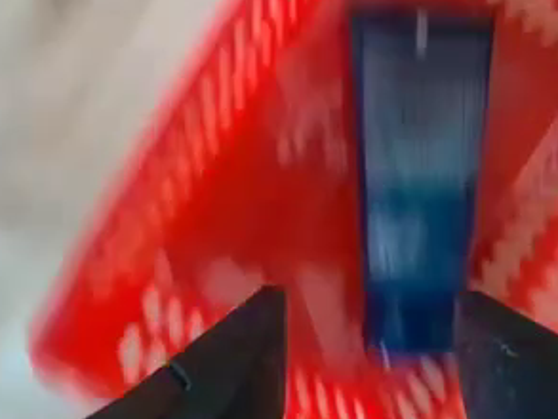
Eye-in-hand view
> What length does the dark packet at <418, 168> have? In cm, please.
9.0 centimetres
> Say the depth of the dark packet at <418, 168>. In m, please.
0.156 metres
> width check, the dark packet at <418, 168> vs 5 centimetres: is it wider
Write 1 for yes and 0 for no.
0
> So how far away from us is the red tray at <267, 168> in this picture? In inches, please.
7.0 inches
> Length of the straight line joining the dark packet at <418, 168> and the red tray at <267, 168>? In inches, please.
1.8 inches
